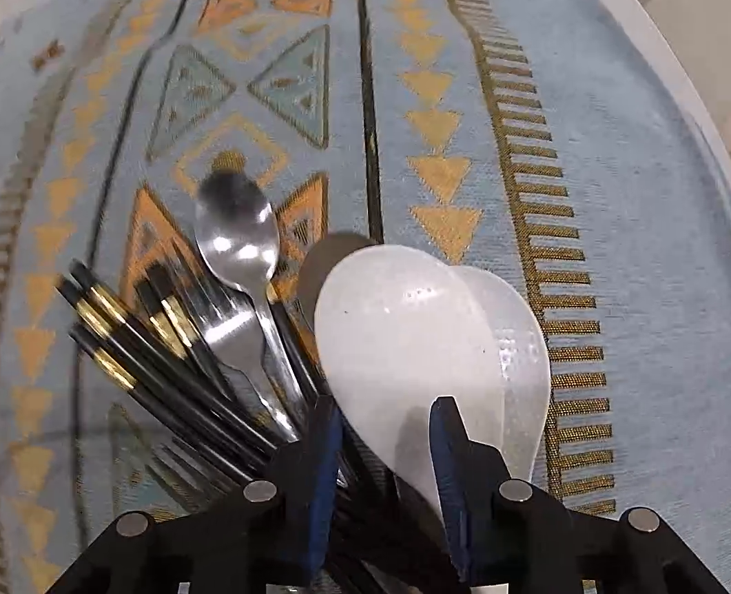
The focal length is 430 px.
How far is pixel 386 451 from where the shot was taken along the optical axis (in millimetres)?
133

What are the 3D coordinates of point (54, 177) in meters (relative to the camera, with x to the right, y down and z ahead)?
(-0.165, -0.064, 0.175)

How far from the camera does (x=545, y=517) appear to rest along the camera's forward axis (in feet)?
0.218

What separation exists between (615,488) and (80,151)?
29.4 cm

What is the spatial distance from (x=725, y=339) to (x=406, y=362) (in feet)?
0.510

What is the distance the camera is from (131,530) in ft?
0.205

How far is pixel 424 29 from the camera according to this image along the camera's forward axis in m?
0.203

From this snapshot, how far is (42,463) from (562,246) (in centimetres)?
24.0

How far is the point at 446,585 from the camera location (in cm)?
11.9

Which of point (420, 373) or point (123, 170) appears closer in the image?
point (420, 373)

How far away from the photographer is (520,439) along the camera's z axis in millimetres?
135

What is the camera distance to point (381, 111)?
183 mm

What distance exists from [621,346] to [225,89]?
0.715 ft

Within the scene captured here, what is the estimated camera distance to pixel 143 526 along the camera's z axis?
64 millimetres

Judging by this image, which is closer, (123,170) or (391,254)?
(391,254)

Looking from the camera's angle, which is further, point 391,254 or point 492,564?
point 391,254

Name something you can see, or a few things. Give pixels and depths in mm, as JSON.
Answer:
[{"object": "patterned cloth", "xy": [615, 124], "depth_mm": 183}, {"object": "fork", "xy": [231, 331], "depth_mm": 150}, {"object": "steel spoon", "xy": [236, 227], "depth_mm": 146}]

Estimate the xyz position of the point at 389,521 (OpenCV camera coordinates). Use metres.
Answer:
(0.008, 0.075, 0.127)
